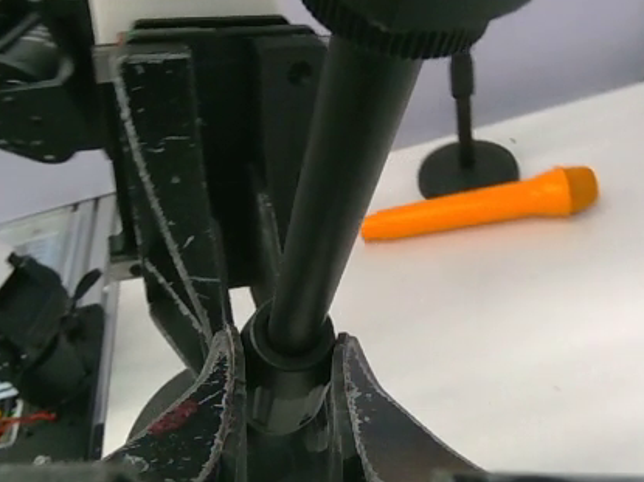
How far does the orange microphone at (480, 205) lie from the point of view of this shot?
60.3cm

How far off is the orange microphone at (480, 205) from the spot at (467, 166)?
7.8cm

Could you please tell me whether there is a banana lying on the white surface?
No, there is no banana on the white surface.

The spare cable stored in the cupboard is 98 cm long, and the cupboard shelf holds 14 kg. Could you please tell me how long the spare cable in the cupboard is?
98 cm

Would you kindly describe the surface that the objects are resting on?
They are resting on a plain, smooth white tabletop.

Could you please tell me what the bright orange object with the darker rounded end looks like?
It looks like a toy or model microphone.

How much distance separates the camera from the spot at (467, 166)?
66.6cm

